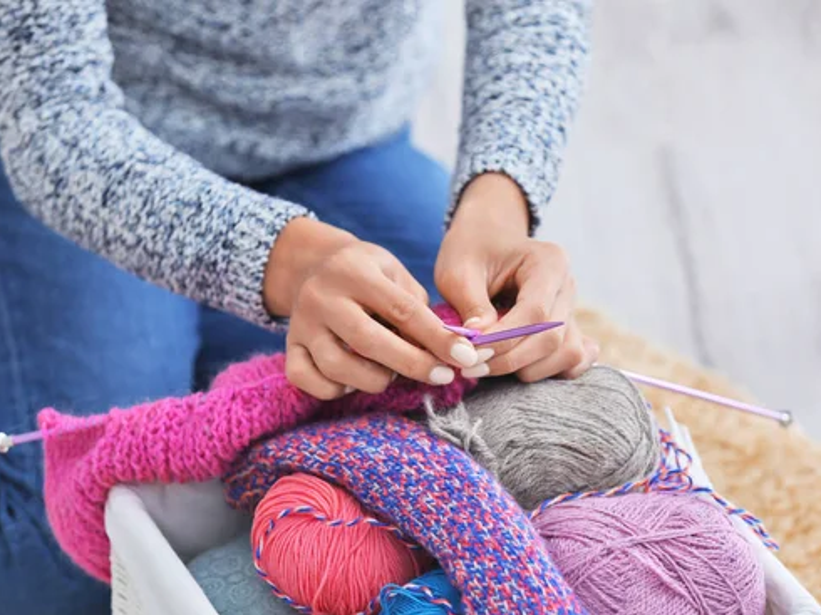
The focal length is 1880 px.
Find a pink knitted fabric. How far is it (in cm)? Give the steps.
Pixel: (186, 443)
Opposite edges: (46, 490), (454, 322)
Size in pixels = √((454 − 46)² + (490 − 322)²) = 441 px
Physical size ≈ 23.7 cm
Distance from the camera = focal length × physical size / size in pixels = 1880 × 23.7 / 441 = 101.0 cm
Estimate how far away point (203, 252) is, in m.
1.093
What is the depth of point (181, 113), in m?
1.319
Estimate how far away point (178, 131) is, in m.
1.320
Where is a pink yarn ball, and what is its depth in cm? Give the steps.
Pixel: (655, 568)
Opposite edges: (540, 533), (764, 602)
Size in pixels = √((764 − 540)² + (602 − 533)²) = 234 px
Physical size ≈ 11.4 cm
Distance from the camera = focal length × physical size / size in pixels = 1880 × 11.4 / 234 = 91.6 cm
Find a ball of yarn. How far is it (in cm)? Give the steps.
Pixel: (555, 434)
Opposite edges: (429, 426), (657, 438)
Size in pixels = √((657 − 429)² + (438 − 426)²) = 228 px
Physical size ≈ 11.9 cm
Distance from the camera = focal length × physical size / size in pixels = 1880 × 11.9 / 228 = 98.1 cm
